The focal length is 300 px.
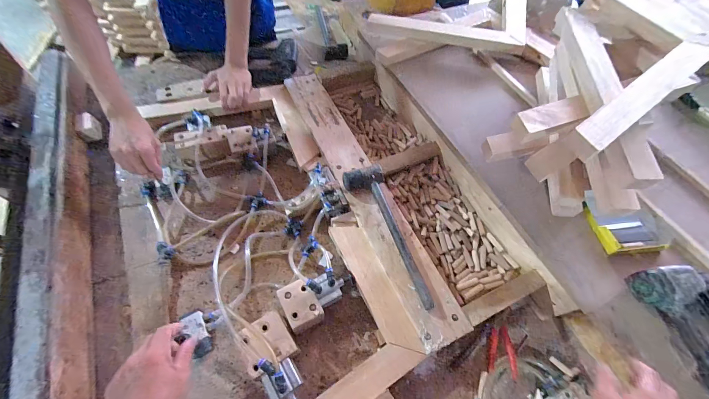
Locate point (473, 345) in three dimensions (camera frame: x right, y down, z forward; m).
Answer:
(0.234, 0.287, 0.585)

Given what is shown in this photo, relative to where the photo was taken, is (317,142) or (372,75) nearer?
(317,142)

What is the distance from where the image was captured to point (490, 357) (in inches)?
22.73

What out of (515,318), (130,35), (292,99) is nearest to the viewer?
(515,318)

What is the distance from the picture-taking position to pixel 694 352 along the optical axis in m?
0.472

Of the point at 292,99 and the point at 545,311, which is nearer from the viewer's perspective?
the point at 545,311

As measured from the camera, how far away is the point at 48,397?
42.9cm

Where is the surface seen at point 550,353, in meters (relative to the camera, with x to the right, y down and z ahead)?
(0.395, 0.310, 0.601)

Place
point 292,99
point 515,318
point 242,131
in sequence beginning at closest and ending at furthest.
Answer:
point 515,318
point 242,131
point 292,99

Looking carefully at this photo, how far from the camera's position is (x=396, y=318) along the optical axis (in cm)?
56.2

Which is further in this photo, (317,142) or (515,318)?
(317,142)

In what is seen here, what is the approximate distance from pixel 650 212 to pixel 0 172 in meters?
1.445

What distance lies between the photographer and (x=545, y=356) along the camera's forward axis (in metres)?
0.598

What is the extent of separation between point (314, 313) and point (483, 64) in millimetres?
818

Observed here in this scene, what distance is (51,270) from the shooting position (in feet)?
1.670

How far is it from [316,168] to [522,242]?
473 millimetres

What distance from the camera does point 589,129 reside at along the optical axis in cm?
43.1

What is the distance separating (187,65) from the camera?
0.952 metres

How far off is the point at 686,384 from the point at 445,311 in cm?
37.8

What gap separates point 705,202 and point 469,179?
0.510 meters

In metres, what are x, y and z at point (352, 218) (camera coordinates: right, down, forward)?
(-0.005, 0.042, 0.667)

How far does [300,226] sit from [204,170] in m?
0.276

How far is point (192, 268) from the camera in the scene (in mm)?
624
